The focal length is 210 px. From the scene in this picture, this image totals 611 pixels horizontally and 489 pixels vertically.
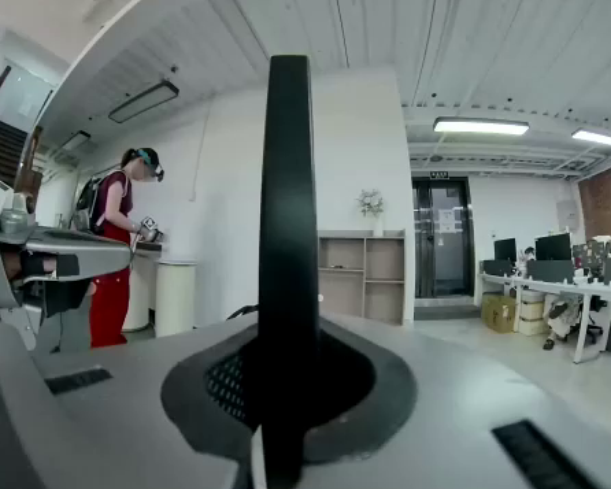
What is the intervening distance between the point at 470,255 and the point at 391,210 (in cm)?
361.9

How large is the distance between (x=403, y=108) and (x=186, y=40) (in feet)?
8.407

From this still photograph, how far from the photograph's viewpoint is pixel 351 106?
1.544m

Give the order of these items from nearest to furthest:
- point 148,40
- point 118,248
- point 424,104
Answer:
point 118,248, point 148,40, point 424,104

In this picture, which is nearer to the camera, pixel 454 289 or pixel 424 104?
pixel 424 104

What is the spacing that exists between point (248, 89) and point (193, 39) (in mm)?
793

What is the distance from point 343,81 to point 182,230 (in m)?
2.193

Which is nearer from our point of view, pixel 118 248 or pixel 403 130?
pixel 118 248

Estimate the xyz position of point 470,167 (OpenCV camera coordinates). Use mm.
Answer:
(3284, -1360, 3309)

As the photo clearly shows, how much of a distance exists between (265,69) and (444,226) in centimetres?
428.3

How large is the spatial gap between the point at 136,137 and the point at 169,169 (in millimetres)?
1249

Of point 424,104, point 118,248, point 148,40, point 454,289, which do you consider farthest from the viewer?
point 454,289

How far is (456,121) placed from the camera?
5.438 feet

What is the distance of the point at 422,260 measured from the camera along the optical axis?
4027mm

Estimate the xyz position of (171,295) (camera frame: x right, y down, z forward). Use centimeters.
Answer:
(-99.6, 41.7, 141.7)

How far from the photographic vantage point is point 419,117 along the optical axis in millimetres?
2099

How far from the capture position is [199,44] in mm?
1216

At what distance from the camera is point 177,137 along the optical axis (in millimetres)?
2061

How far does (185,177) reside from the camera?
1.969 m

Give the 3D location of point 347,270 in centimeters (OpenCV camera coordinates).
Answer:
(28.7, 18.3, 144.3)

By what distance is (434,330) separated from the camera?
2.972 meters

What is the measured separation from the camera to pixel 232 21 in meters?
1.033
